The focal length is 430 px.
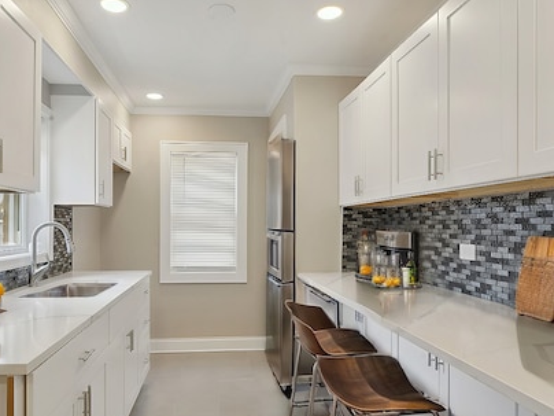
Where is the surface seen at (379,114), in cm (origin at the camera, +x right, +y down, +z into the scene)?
(61, -57, 271)

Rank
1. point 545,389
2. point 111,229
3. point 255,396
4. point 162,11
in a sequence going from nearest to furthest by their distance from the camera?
point 545,389 < point 162,11 < point 255,396 < point 111,229

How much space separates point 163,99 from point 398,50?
248 cm

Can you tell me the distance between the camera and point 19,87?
1725 mm

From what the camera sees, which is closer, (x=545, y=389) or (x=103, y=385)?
(x=545, y=389)

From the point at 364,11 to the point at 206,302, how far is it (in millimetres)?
3043

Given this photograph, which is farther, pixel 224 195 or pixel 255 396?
pixel 224 195

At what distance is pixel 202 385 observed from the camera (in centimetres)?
338

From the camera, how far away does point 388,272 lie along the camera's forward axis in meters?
2.71

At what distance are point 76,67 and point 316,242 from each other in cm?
211

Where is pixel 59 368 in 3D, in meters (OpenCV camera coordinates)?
(-0.73, 0.54, 1.34)

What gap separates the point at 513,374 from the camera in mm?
1130

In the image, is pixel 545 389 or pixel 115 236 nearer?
pixel 545 389

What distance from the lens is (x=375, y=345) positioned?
9.11 ft

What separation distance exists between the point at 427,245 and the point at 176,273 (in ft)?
8.51

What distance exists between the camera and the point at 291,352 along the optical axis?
11.0 feet

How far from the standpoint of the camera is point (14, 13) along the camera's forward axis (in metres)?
1.68

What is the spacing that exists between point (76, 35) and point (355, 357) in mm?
2521

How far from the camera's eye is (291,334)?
334 cm

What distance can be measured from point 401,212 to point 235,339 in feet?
7.37

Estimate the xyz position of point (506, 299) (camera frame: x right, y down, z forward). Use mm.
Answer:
(1026, 418, 2018)

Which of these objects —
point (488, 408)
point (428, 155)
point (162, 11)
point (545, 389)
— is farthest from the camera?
point (162, 11)

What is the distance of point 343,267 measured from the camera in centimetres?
342
